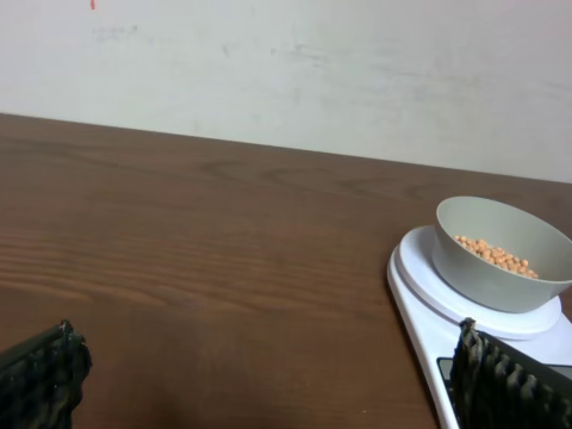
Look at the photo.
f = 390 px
Operator: For this image, determine the depth of the spot at x=548, y=305. [millimetres]
Robot: Approximately 326 millimetres
Operator: For this image, determine the depth of the spot at x=228, y=210. [millimetres]
Robot: Approximately 439 millimetres
Operator: For this image, determine the depth of the spot at x=445, y=47. [millimetres]
Robot: Approximately 553 millimetres
Operator: For this image, determine the depth of the spot at x=319, y=37. [millimetres]
Robot: Approximately 535 millimetres
Operator: For this image, determine the depth of the spot at x=159, y=259. [millimetres]
Robot: Approximately 350 millimetres
